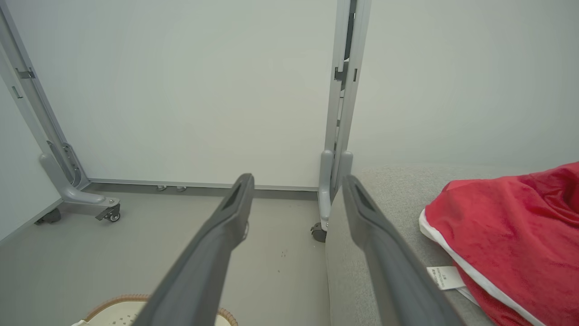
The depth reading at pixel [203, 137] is 766 mm.
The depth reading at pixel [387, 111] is 689 mm.
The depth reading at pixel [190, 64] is 651 mm.
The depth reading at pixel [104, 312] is 391 mm.
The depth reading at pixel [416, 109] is 680 mm.
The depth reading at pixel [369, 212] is 83 mm.
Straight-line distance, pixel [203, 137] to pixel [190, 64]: 235 mm.
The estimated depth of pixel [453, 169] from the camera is 427 mm.
